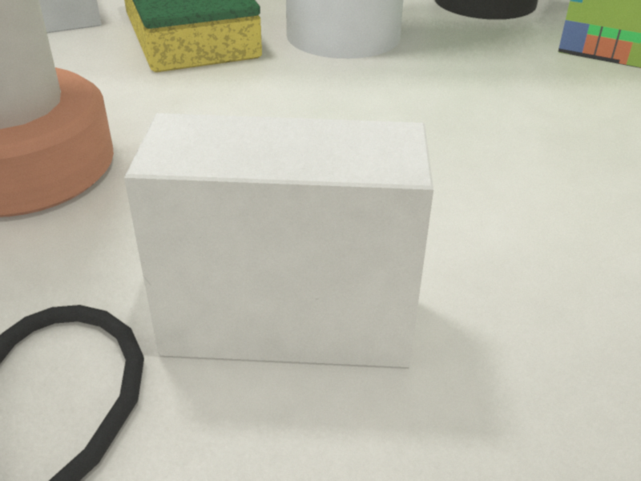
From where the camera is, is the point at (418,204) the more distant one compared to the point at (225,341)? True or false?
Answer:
False.
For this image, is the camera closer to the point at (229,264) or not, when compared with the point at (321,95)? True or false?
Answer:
True.
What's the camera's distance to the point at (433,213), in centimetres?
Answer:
30.9 cm.
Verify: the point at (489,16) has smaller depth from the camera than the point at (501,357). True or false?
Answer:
False.
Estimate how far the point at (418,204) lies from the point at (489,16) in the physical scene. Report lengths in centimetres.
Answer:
They're about 34.3 cm apart.
